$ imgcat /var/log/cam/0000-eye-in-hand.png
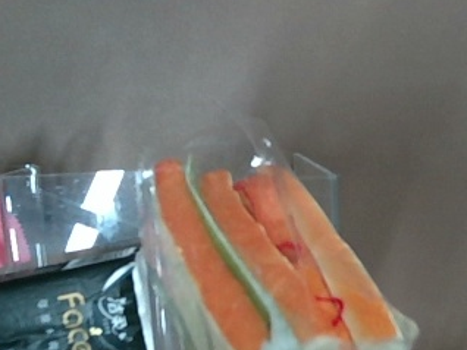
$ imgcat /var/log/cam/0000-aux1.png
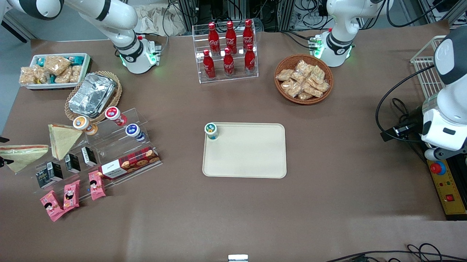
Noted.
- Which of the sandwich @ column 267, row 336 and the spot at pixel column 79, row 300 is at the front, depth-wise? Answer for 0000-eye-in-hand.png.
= sandwich @ column 267, row 336
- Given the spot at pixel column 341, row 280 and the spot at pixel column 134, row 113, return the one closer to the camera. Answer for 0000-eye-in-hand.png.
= spot at pixel column 341, row 280
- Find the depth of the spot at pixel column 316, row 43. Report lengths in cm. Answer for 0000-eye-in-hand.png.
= 37
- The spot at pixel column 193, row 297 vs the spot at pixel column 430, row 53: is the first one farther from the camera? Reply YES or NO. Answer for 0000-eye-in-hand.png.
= NO
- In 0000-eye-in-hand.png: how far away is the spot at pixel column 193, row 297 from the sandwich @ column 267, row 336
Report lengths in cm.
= 3
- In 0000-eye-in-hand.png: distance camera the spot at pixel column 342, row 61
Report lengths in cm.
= 37
